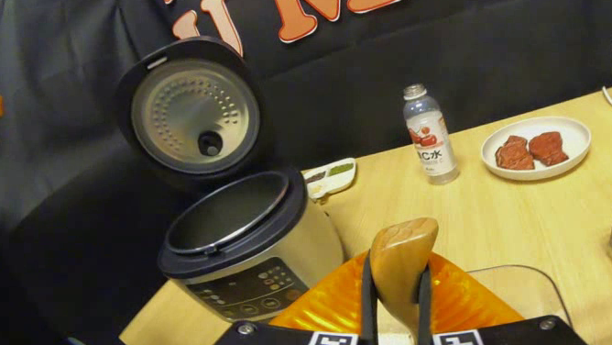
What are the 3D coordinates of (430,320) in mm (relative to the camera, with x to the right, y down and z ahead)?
(36, 59, 82)

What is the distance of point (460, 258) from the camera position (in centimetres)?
32.9

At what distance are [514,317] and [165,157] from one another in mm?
487

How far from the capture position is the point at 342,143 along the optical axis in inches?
33.13

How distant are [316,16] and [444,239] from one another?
0.65 metres

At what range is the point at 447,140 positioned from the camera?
468 millimetres

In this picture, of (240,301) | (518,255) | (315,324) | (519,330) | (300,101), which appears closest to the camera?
(519,330)

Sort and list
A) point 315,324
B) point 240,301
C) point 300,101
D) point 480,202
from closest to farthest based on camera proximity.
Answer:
point 315,324, point 240,301, point 480,202, point 300,101

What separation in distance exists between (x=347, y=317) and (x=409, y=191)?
0.48 m

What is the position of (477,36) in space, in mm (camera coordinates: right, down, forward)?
(387, -357, 525)

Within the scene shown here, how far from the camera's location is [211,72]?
0.38 m

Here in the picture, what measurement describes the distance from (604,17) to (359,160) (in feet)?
2.68

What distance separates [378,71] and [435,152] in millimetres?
329

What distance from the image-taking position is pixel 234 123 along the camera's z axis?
0.45 metres

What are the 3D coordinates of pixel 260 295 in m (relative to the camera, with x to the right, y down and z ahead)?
(-0.066, 0.172, 0.334)

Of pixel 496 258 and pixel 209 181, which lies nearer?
pixel 496 258

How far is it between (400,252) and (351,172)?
1.961 ft

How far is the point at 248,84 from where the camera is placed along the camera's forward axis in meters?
0.40

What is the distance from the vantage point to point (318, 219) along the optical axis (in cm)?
36.5

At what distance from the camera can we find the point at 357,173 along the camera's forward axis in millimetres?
718

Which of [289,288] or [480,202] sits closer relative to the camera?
[289,288]

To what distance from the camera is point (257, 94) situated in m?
0.41

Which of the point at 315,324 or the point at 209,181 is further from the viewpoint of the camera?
the point at 209,181
